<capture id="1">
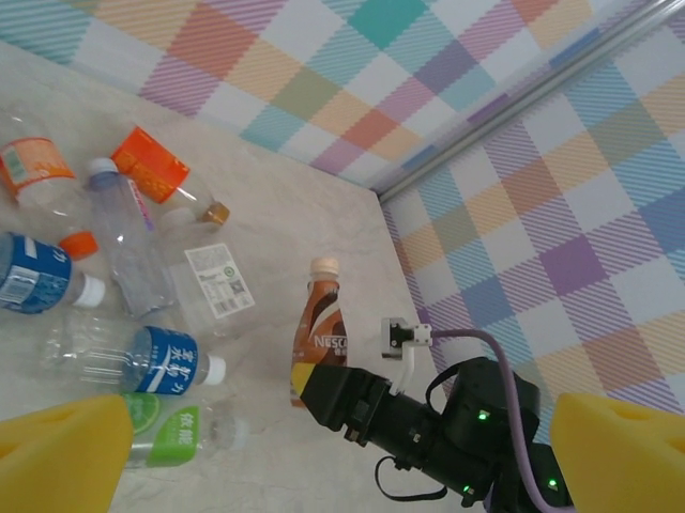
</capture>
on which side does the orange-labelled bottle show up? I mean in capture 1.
left
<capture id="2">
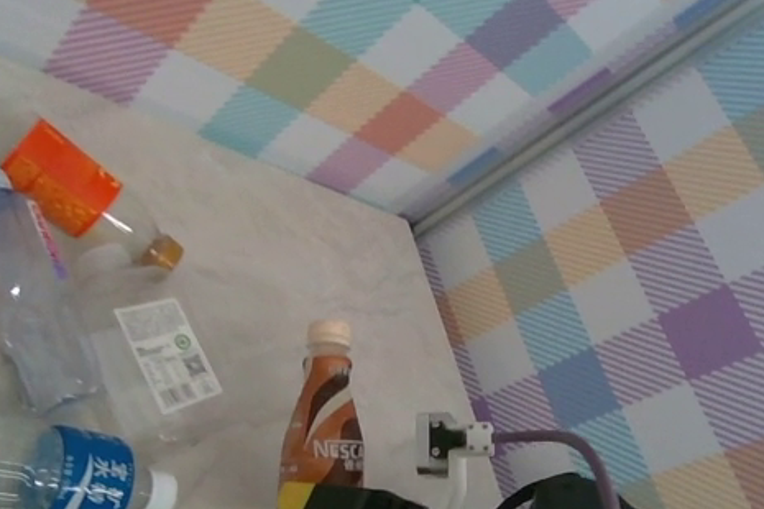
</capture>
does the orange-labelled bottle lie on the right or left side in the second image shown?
left
